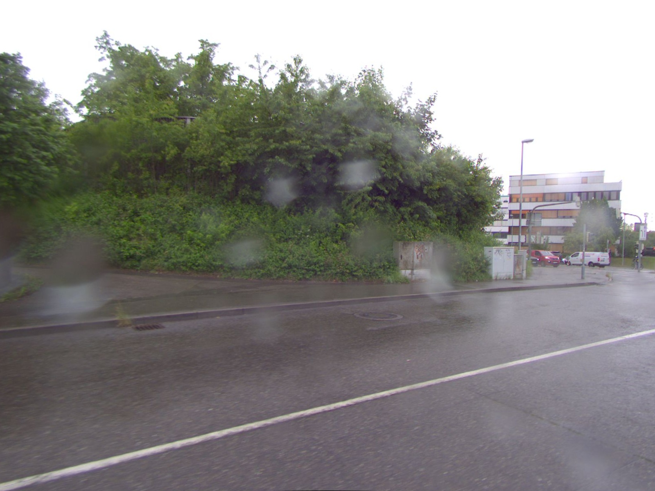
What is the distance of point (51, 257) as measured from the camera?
14.2 meters

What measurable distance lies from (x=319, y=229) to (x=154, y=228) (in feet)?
20.2

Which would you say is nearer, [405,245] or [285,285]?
[285,285]

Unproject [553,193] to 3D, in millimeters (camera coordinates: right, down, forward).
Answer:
(44343, -9737, 79001)

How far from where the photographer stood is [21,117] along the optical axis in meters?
7.72

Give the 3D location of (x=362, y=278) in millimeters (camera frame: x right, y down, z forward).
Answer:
(1302, 1190, 14981)

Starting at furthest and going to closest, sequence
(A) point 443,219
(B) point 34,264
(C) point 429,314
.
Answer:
(A) point 443,219 > (B) point 34,264 > (C) point 429,314

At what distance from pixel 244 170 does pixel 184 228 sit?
4.64 m

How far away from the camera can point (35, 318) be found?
656 cm

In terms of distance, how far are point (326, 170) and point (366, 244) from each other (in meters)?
3.73

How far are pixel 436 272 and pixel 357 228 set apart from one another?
400cm

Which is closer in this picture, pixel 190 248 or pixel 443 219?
pixel 190 248

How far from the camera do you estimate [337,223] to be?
54.3 feet

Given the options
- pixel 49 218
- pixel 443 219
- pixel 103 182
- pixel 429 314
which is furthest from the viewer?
pixel 443 219

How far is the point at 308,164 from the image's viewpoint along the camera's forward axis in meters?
15.7

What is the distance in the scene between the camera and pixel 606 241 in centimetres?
6523

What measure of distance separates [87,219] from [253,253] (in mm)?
6519

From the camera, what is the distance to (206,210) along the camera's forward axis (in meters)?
16.0

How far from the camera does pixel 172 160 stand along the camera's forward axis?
1773cm

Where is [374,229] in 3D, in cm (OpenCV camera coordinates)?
(207, -68, 1756)

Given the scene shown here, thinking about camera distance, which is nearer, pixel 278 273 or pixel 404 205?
pixel 278 273

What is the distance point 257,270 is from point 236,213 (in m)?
3.16

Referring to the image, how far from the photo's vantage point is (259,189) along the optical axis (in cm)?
1787
